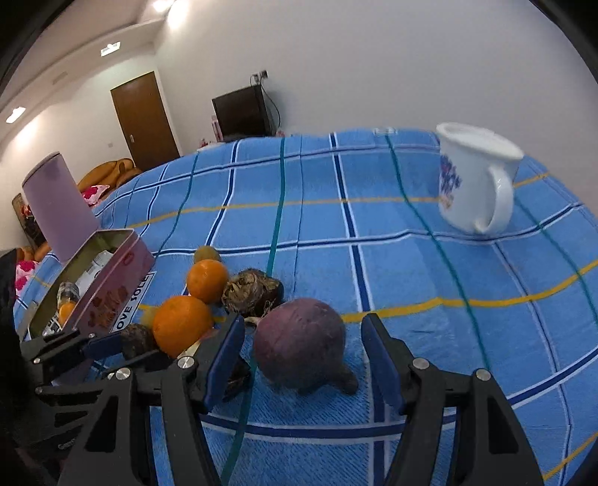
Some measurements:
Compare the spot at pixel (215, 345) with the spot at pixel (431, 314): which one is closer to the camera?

That's the spot at pixel (215, 345).

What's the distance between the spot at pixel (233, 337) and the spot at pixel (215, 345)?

1.3 cm

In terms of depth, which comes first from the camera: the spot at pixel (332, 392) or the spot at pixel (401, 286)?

Looks like the spot at pixel (332, 392).

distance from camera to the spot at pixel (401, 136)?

That's 26.9 cm.

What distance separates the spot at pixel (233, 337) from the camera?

Roughly 9.8 cm.

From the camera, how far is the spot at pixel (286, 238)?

About 22.4 cm from the camera.

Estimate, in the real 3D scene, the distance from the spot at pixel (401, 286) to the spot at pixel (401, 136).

About 23.4 cm, straight-line.

